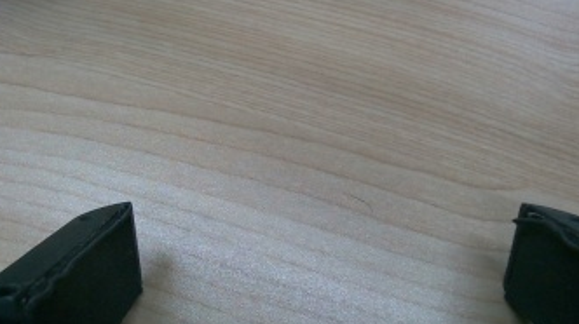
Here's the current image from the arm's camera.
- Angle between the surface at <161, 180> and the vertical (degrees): 90
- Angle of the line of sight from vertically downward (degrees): 31
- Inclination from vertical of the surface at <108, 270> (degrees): 3
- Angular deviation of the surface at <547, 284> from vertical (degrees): 4
